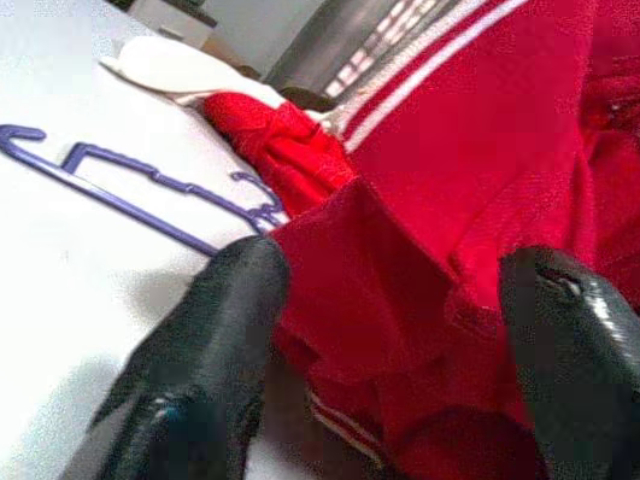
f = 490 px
sensor-to-spot at (272, 474) distance (m) = 0.190
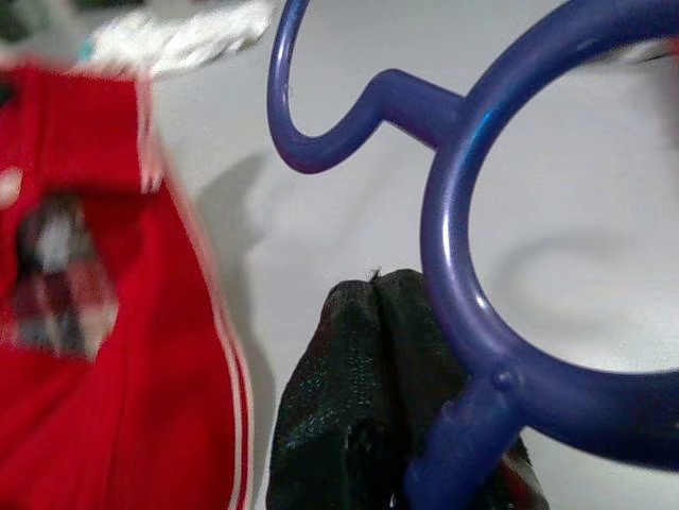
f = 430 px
sensor-to-spot at (644, 325) distance (m) = 0.172
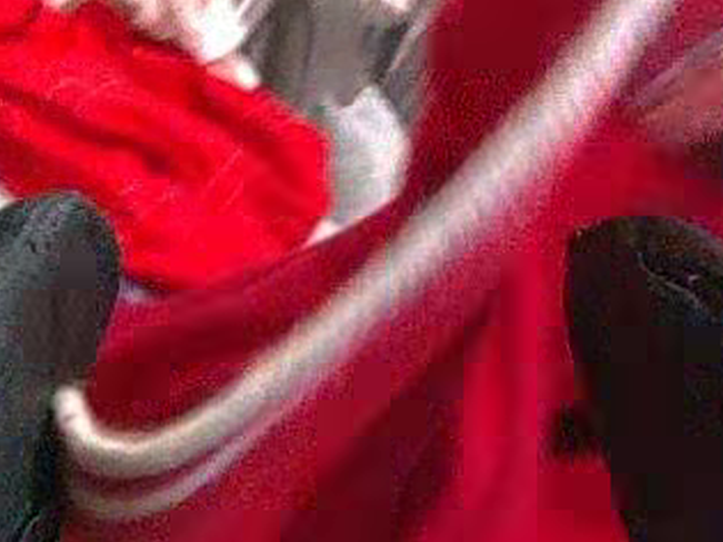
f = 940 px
sensor-to-spot at (196, 111) distance (m) = 0.533
